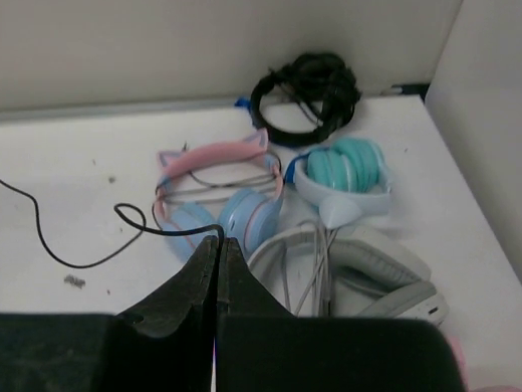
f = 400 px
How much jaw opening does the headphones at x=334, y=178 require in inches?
It's about 4.5 in across.
